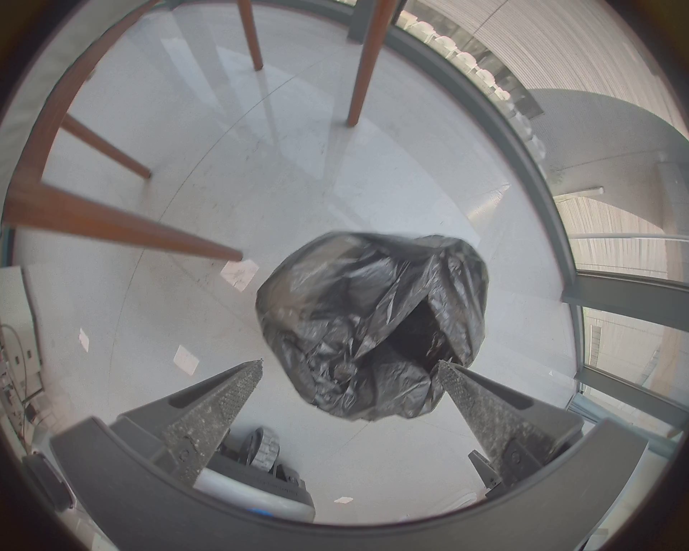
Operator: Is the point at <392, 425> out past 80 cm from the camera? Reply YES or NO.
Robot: NO.
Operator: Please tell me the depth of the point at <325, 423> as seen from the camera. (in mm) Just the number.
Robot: 460
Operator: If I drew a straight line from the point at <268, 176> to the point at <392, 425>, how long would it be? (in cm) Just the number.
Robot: 79.8
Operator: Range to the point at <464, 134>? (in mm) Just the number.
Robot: 443
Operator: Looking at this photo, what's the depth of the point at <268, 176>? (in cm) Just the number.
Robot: 37.2
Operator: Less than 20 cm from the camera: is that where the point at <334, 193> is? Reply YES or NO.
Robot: NO.
